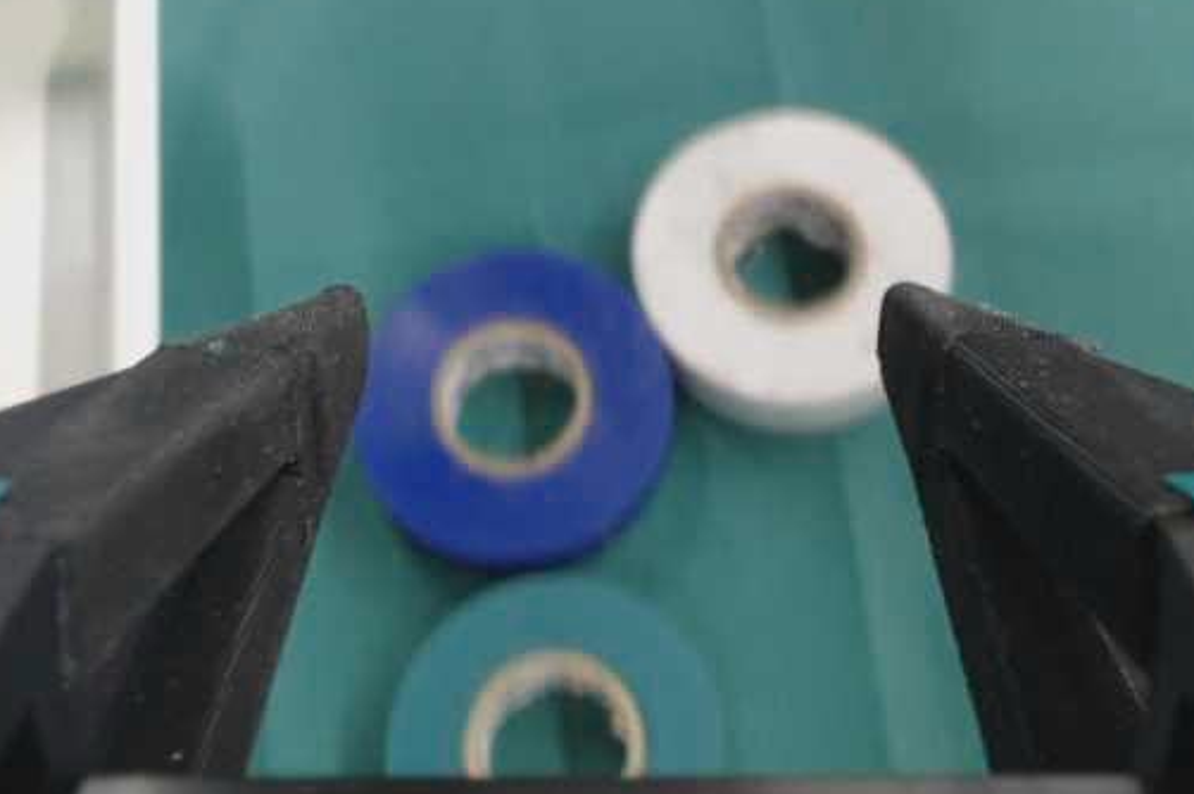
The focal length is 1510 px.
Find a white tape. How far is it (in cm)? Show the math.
Location: (781, 367)
Edges: (702, 401), (862, 128)
Size in pixels = √((862 − 702)² + (401 − 128)²) = 316 px
Physical size ≈ 8.1 cm
Distance from the camera = focal length × physical size ÷ size in pixels = 1510 × 8.1 ÷ 316 = 38.7 cm
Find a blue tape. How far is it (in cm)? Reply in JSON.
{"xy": [486, 521], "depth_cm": 33.9}
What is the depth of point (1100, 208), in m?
0.388
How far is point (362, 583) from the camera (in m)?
0.352
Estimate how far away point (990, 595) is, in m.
0.135
